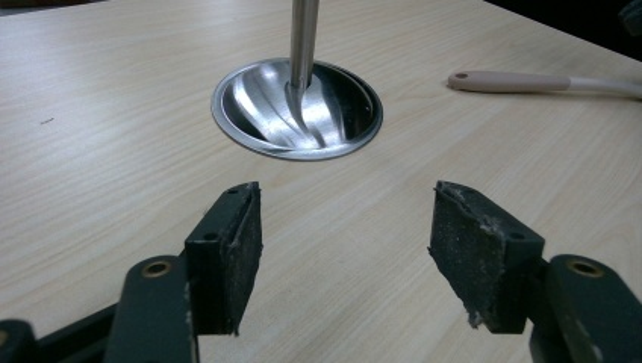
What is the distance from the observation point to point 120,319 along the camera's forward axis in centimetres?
5.4

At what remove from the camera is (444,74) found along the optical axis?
357mm

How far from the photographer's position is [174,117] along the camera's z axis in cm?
25.5

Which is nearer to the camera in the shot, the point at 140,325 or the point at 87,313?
the point at 140,325

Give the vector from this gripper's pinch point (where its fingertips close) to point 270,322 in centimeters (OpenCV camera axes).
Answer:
(-3.4, 6.1, 4.6)

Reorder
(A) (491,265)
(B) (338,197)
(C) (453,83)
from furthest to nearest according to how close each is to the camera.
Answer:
(C) (453,83) → (B) (338,197) → (A) (491,265)

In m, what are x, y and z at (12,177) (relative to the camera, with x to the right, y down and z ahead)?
(-0.187, -0.003, 0.198)

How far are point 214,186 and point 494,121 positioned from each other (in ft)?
0.841

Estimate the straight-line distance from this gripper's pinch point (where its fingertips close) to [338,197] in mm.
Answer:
106

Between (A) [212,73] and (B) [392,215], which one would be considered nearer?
(B) [392,215]

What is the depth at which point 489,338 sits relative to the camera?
16.8cm

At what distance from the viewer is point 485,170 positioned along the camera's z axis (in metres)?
0.258

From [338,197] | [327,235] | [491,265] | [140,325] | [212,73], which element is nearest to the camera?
[140,325]

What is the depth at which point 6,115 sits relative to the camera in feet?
0.763

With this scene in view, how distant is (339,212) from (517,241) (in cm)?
14.6

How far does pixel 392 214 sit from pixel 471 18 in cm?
41.6

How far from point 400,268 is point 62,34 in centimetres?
37.7

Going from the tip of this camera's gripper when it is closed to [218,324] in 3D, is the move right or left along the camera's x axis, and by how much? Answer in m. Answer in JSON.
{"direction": "left", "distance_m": 0.032}

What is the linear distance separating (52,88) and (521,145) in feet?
1.289

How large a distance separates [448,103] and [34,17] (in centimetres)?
42.4

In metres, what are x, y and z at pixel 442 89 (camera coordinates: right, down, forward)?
(0.124, -0.094, 0.334)

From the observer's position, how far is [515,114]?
320 millimetres

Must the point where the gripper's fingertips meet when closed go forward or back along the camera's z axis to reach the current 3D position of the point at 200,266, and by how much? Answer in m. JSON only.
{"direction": "back", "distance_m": 0.044}

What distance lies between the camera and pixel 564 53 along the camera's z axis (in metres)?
0.436

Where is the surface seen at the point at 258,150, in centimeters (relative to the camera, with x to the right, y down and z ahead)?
(-4.5, -2.3, 23.7)

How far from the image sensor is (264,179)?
0.223 m

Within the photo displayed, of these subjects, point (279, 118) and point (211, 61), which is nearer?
point (279, 118)
